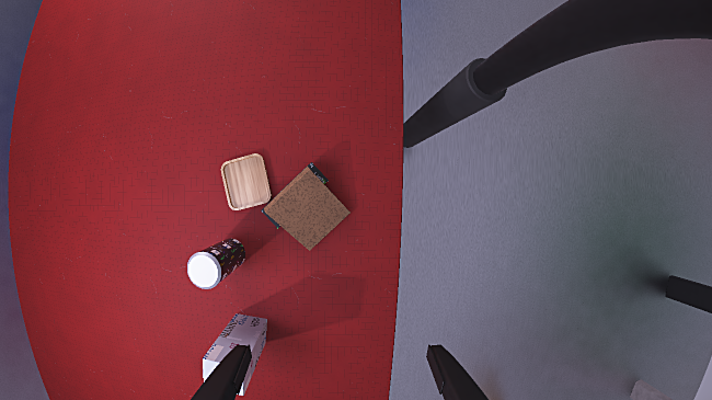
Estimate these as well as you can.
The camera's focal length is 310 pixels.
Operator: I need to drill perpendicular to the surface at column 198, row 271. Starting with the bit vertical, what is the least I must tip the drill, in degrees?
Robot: 0
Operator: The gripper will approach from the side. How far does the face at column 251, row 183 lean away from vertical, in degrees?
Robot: 90
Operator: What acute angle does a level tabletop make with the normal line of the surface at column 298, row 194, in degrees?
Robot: 62
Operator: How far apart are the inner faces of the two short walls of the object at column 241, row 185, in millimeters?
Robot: 78
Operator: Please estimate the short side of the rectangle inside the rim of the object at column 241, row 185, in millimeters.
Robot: 69
